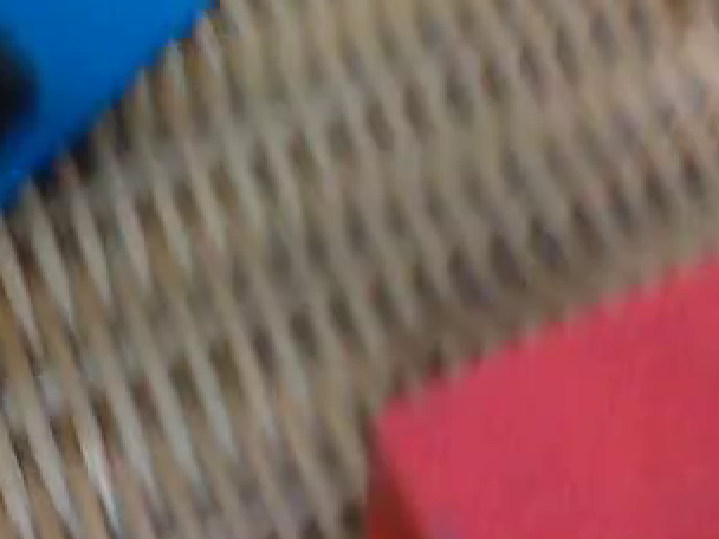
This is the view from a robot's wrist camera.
Along the camera's viewing axis, the spot at 79,258 is 7 in out.
The depth at the spot at 682,187 is 8 in.
The depth of the spot at 538,469 is 5 in.
The spot at 512,308 sits 7 in from the camera.
The picture puts the spot at 391,140 at a depth of 8 in.
The distance from the camera to the spot at 311,410 comes out to 7 in.
